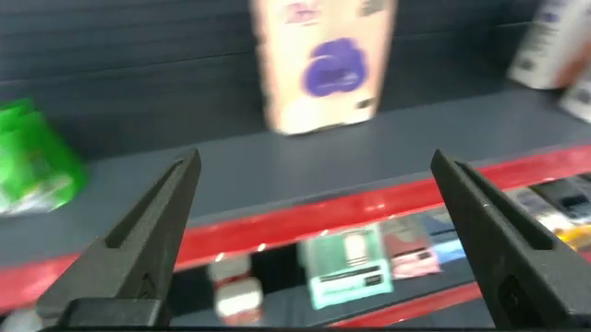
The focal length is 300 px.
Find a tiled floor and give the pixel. This photo doesn't show any tiled floor.
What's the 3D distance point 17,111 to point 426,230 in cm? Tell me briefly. The distance separating point 17,111 and point 426,230 is roughly 78.1 centimetres.
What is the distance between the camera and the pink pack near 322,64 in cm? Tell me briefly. Seen from the camera, the pink pack near 322,64 lies at a depth of 36.1 centimetres.
